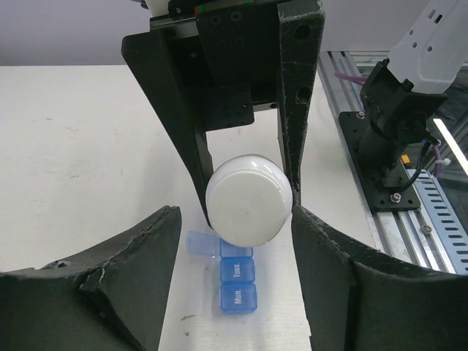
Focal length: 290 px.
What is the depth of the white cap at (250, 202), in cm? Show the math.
Actual size: about 4.3 cm
Edges: (210, 178), (284, 223)
Size in the image = sqrt((284 - 210)^2 + (223 - 178)^2) = 87 px
Distance from the camera = focal length * actual size / size in the image = 290 * 4.3 / 87 = 14.3 cm
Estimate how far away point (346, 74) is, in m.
0.589
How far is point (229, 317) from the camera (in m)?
0.310
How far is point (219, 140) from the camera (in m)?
0.468
